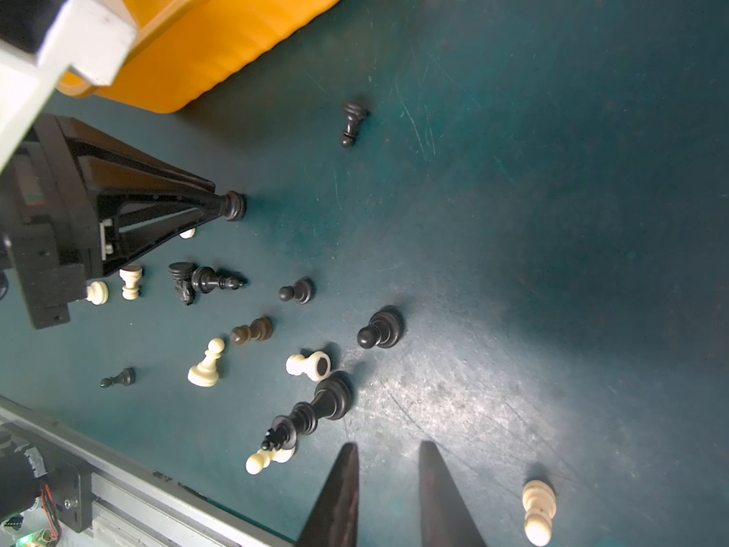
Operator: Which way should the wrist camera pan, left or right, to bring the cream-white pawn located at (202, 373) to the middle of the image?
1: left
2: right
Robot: 1: left
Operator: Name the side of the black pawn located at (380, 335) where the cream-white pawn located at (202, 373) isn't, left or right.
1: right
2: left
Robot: 1: right
